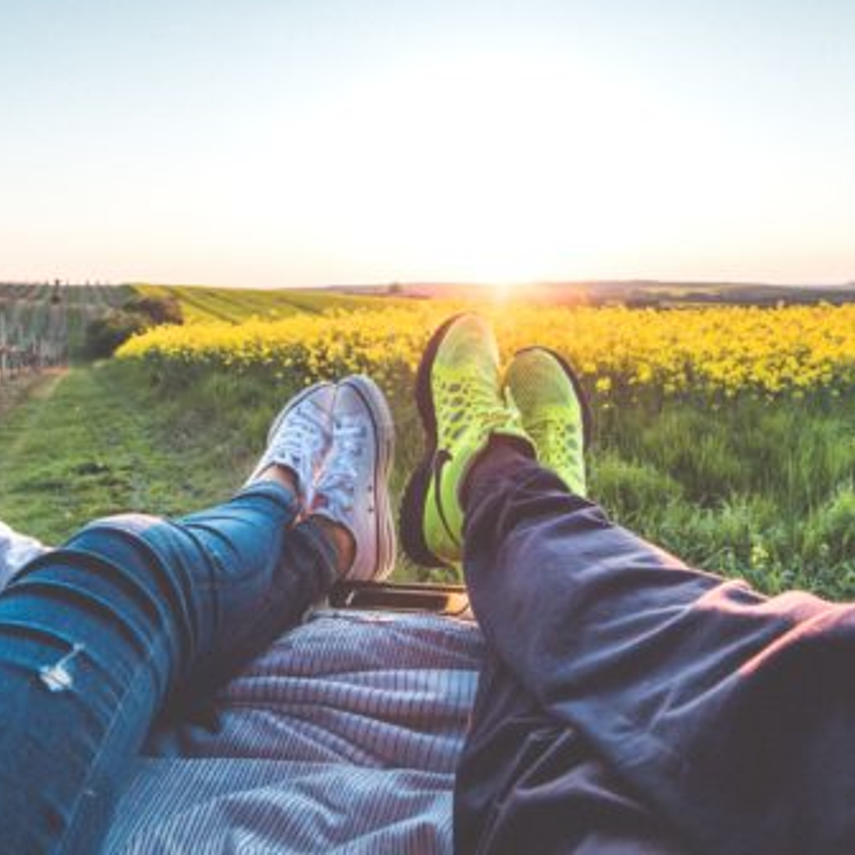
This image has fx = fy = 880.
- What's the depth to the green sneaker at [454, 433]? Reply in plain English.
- 37.7 inches or so.
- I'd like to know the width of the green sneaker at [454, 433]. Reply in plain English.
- Close to 4.9 inches.
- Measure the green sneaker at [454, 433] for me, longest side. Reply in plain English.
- Roughly 11.2 inches.
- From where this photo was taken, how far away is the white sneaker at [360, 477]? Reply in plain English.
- The depth is 36.0 inches.
